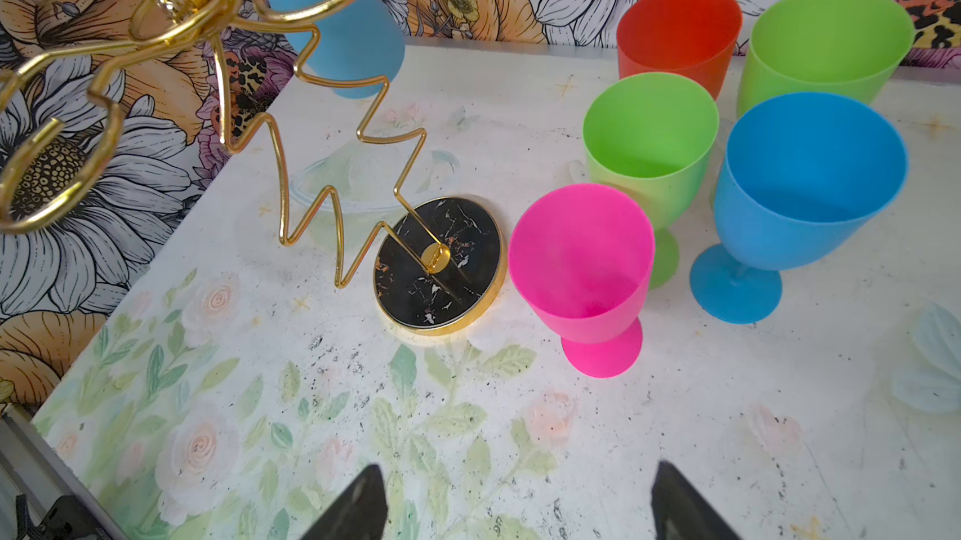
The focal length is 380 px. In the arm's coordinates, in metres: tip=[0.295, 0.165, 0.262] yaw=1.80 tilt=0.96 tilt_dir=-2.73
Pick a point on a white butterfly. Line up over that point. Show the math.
White butterfly: pixel (946, 390)
Spot straight below the gripper: (593, 476)
Offset right in the picture ≈ 0.263 m
Offset up in the picture ≈ 0.050 m
Picture right, in the arm's axes = (cos(yaw), sin(yaw)) = (cos(1.80), sin(1.80)) = (-0.227, 0.974)
Picture up, in the arm's axes = (-sin(yaw), cos(yaw)) = (-0.974, -0.227)
Move = offset right × picture right + offset up × picture up = 0.263 × (-0.227, 0.974) + 0.050 × (-0.974, -0.227) = (-0.108, 0.245) m
New position = tip + move = (0.295, 0.165) + (-0.108, 0.245) = (0.187, 0.410) m
Length of the move = √((-0.108)² + 0.245²) = 0.268 m
Lined up before the move (within 0.02 m)? 0.268 ≥ 0.02, so no
